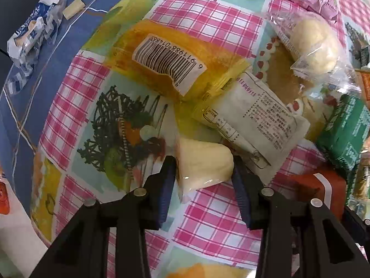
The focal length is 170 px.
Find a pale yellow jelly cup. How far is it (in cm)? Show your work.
Position in the image: (205, 164)
Edges: (178, 165), (233, 161)
Apparent size = sqrt((233 - 178)^2 + (165 - 161)^2) = 55 px
Real size: about 3.5 cm
Depth = focal length * real size / apparent size = 170 * 3.5 / 55 = 10.8 cm
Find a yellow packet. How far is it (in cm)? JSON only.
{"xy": [174, 63], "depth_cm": 12.6}
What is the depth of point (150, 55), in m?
0.13
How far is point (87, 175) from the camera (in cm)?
12.0
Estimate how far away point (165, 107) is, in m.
0.13
